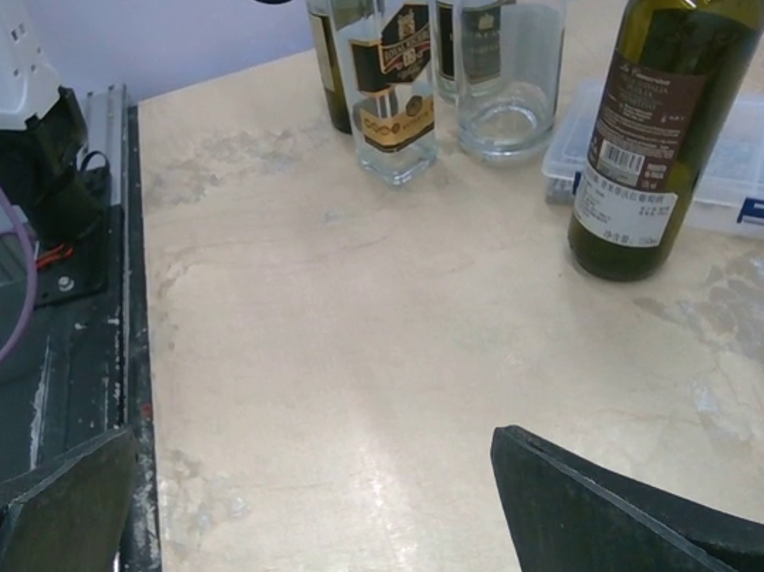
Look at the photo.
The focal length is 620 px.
> Would the green wine bottle at 695,17 remain out ahead of the end effector after it moves 20 inches forward?
no
> How far must the arm move sideways so the gripper is aligned with the green wine bottle at 695,17 in inches? A rough figure will do. Number only. Positive means left.
-8
